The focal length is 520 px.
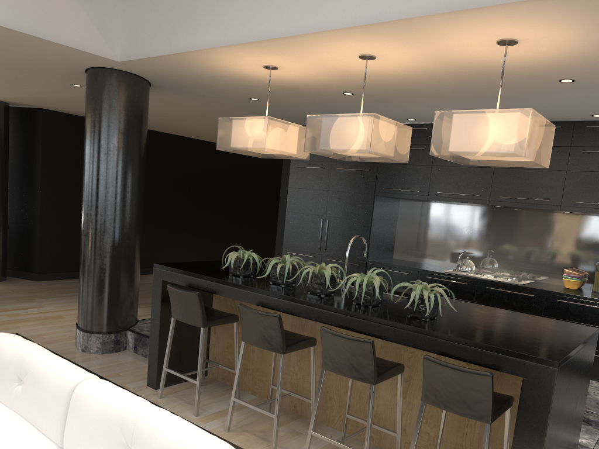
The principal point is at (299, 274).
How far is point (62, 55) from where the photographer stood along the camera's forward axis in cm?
443

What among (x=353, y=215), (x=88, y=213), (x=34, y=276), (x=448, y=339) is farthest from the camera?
(x=34, y=276)

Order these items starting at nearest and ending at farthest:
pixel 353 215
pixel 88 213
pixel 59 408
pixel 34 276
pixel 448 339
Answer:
pixel 59 408 < pixel 448 339 < pixel 88 213 < pixel 353 215 < pixel 34 276

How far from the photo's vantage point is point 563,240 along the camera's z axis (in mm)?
5819

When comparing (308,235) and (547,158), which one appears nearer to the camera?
(547,158)

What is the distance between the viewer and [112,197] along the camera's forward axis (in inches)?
195

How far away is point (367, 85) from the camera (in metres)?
4.47

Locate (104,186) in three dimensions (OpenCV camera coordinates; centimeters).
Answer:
(-186, -84, 491)

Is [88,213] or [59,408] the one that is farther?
[88,213]

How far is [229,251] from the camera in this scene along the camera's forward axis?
11.7m

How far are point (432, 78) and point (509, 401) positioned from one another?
253 cm

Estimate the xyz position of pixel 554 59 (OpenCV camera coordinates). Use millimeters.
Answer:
(1617, -1360, 3270)

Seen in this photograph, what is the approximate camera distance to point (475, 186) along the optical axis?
5709mm

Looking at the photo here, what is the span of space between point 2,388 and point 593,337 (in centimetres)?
342

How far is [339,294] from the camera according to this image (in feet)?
12.0

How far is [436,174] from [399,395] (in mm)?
3428

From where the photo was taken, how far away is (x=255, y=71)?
14.3ft

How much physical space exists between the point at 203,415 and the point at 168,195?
693cm

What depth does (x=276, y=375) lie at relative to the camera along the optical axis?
4.29m

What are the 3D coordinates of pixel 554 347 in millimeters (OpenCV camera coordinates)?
(1337, 386, 2704)

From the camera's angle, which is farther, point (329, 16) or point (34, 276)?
point (34, 276)

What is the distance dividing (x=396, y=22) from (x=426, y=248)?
13.9 feet

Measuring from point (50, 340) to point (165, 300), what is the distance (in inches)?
76.3
